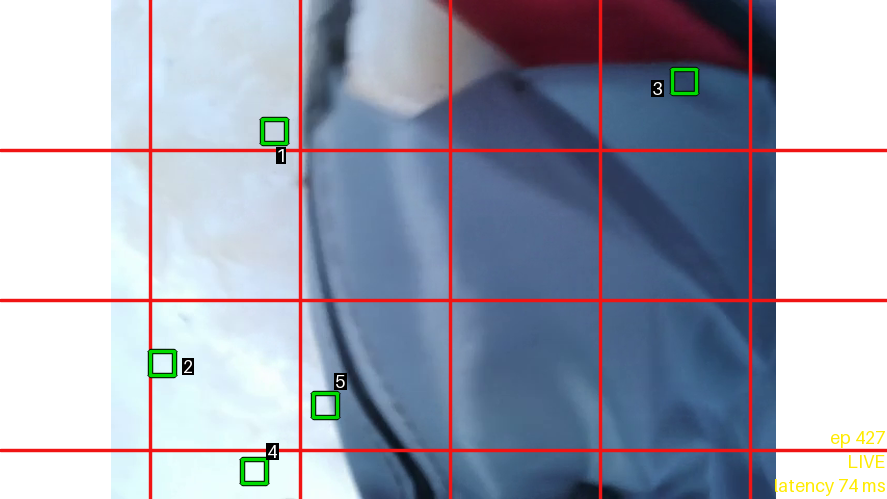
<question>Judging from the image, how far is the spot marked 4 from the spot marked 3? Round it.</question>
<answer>approx. 18 cm</answer>
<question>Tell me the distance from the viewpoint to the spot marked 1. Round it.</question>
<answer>approx. 15 cm</answer>
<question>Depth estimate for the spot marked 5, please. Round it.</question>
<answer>approx. 15 cm</answer>
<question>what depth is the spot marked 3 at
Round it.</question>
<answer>approx. 15 cm</answer>
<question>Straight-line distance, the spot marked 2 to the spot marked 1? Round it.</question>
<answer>approx. 8 cm</answer>
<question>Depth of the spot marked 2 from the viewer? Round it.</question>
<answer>approx. 15 cm</answer>
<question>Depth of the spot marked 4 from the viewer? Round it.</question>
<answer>approx. 15 cm</answer>
